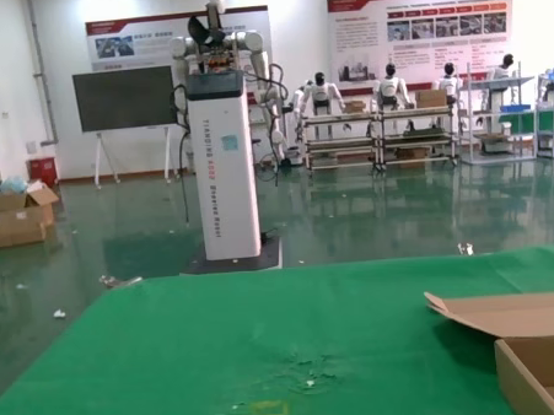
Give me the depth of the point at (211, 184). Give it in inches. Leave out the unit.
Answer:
114.6
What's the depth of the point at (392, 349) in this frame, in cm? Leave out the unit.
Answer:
60.3
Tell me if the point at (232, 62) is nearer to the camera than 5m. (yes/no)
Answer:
Yes.
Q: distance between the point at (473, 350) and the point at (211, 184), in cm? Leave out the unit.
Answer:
243.2
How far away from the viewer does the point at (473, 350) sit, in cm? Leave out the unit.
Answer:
58.3
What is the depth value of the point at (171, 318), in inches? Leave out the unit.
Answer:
29.8
